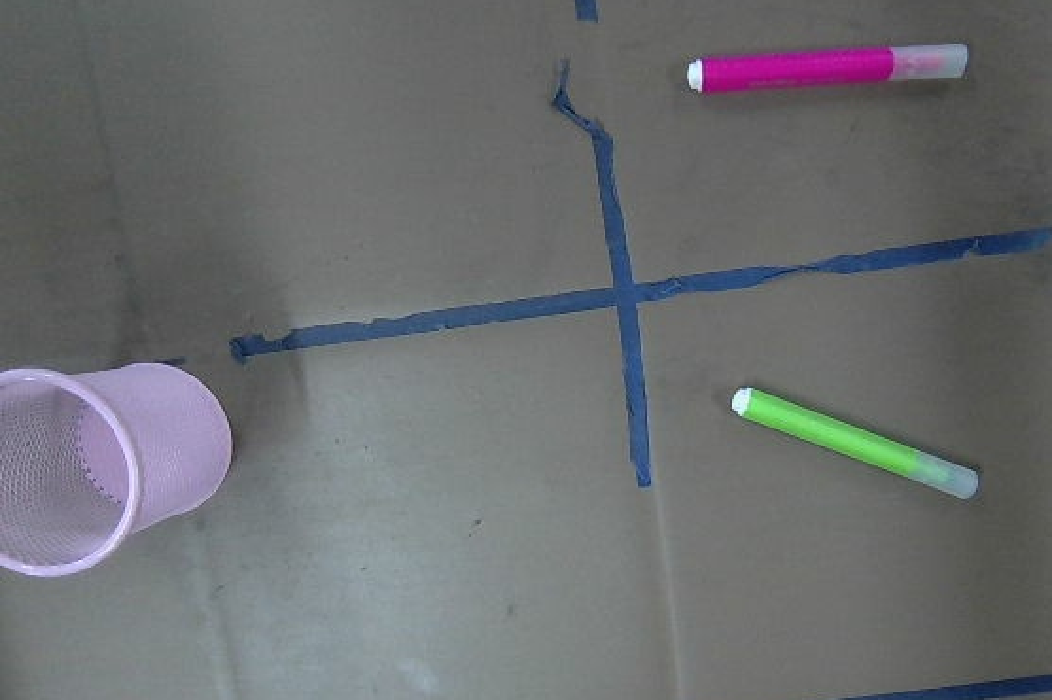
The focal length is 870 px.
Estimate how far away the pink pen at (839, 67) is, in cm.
42.0
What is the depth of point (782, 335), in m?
0.455
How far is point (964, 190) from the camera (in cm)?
44.2
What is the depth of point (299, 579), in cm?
47.9
